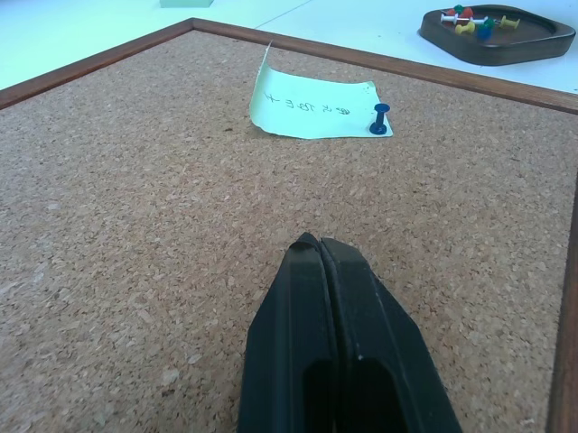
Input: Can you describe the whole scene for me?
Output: A cork board with a brown wooden frame lies on a pale surface, and a mint-green note with handwriting is held on it by a blue pushpin. Beyond the frame at the upper right is a dark tray holding colorful pushpins. Dark gripper fingers reach in from the bottom of the view.
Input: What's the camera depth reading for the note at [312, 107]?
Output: ~19.5 cm
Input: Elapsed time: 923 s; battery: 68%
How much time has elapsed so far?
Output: 923 s
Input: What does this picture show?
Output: A dark gripper is held over a wood-framed cork board with a pale green note pinned to it.
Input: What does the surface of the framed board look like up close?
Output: Speckled, grainy brown cork
